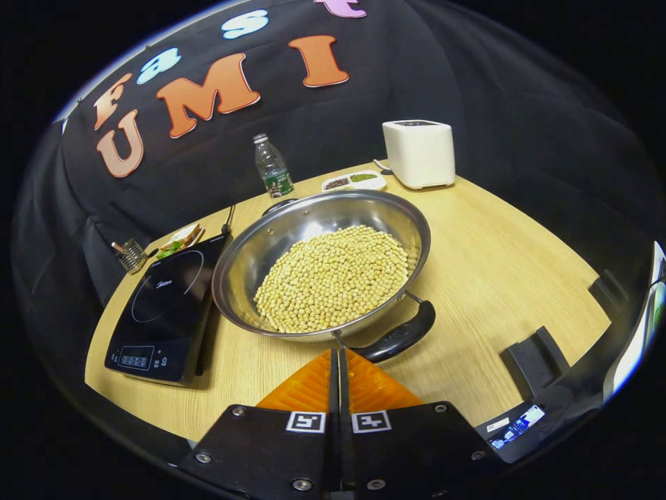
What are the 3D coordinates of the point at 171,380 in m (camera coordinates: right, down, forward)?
(-0.177, 0.159, 0.151)

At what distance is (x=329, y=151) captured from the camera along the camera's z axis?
752 millimetres

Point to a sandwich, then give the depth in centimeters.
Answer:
[181, 239], 50.4 centimeters

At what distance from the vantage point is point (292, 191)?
493mm

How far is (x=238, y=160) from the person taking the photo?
690 millimetres

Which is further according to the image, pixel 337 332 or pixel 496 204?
pixel 496 204

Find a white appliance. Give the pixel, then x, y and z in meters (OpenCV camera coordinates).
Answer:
(419, 153), at (0.174, -0.224, 0.389)

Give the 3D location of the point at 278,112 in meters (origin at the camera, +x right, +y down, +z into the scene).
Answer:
(-0.191, -0.544, 0.624)

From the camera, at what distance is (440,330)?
0.623 ft

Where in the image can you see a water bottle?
(270, 167)

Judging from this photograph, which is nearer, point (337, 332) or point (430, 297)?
point (337, 332)

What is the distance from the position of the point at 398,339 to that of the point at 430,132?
425 millimetres

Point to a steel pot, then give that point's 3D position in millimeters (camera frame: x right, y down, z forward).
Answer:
(300,229), at (-50, -36, 336)

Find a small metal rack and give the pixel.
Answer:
[131,255]

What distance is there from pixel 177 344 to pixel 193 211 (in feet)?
2.475

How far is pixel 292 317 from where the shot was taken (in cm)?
22.8

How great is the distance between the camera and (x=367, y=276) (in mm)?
251

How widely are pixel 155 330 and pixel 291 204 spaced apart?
30.4 cm

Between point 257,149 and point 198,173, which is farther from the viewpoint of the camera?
point 198,173

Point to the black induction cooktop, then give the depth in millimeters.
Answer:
[164,312], 250 millimeters

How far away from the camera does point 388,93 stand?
2.019ft

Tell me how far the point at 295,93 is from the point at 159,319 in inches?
32.41

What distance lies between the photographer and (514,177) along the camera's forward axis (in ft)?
1.899
